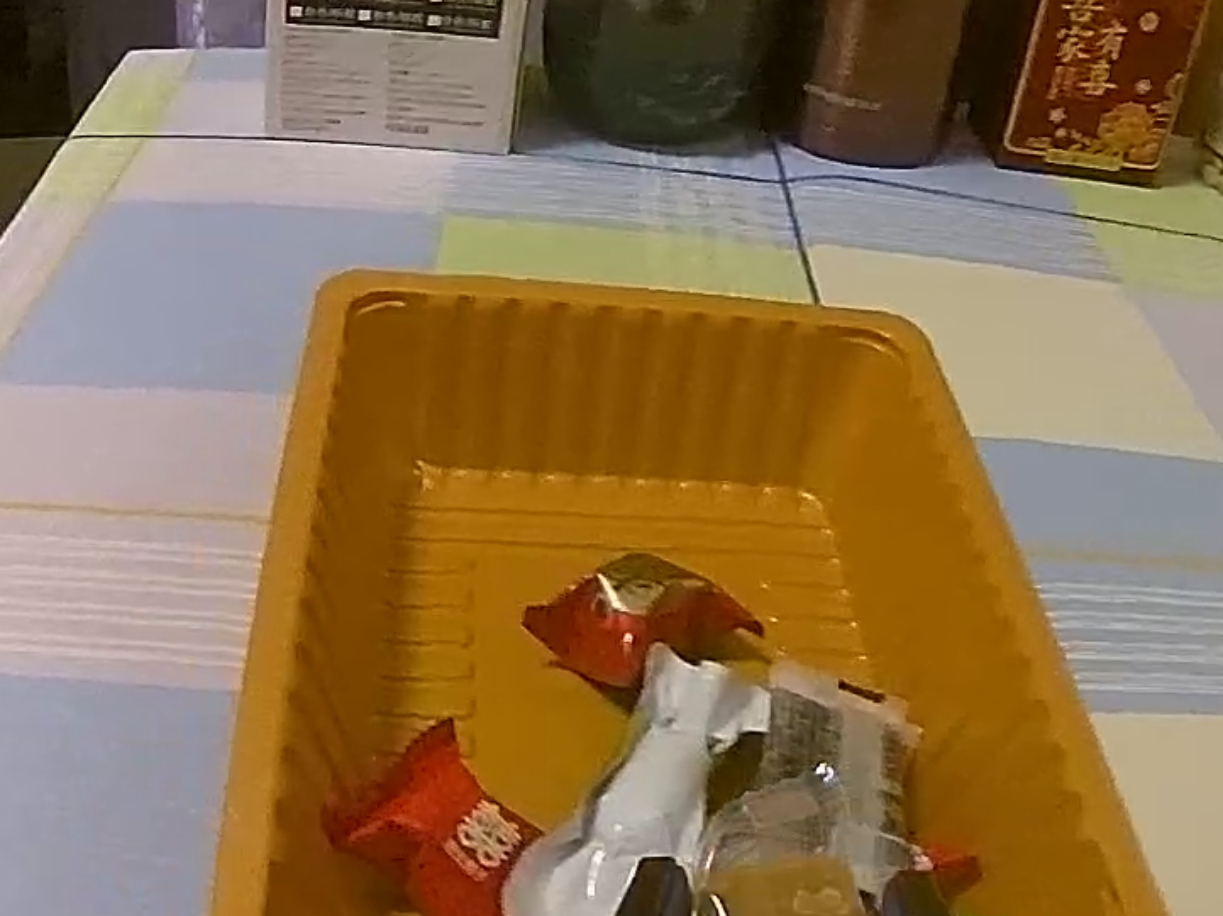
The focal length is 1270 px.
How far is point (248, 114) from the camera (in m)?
0.60
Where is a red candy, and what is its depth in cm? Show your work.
Pixel: (632, 605)
Opposite edges: (556, 656), (712, 583)
Apparent size = √((712 − 556)² + (656 − 583)²) = 172 px
Physical size ≈ 5.2 cm
Distance = focal length × physical size ÷ apparent size = 1270 × 5.2 ÷ 172 = 38.4 cm
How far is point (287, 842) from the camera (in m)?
0.26
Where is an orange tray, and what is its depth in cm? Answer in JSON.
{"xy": [481, 444], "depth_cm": 43.6}
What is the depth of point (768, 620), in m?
0.42
